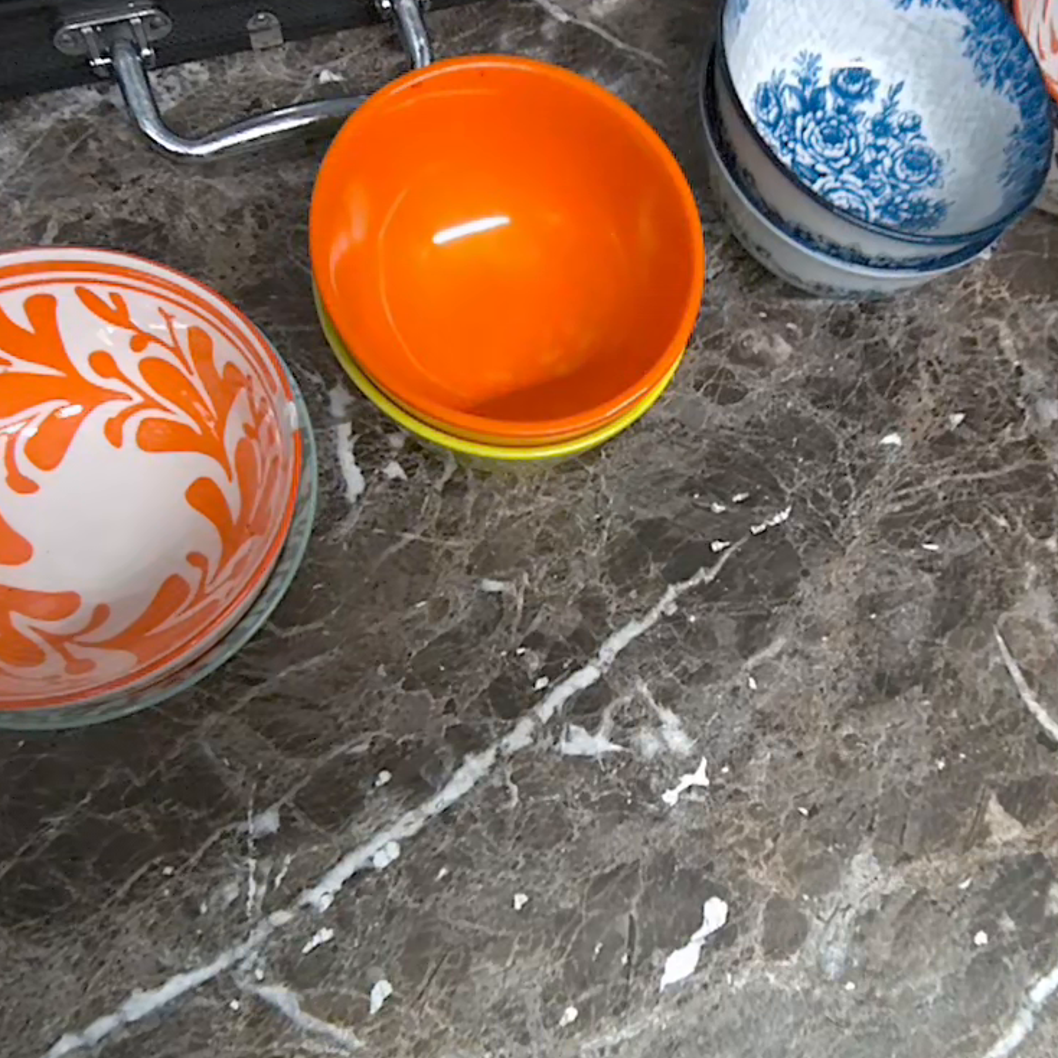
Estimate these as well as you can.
Please estimate how far the orange-leaf bowl at <33, 477> lies from the yellow bowl at <493, 441>.
Roughly 5 in.
how far apart the orange bowl at <505, 234> and the grey-green bowl at <281, 581>
Roughly 5 in.
Can you tell whether the orange bowl at <505, 234> is broader than 10 in? (yes/no)
No.
Which is at a greater distance from the camera, the orange bowl at <505, 234> or the orange-leaf bowl at <33, 477>?
The orange bowl.
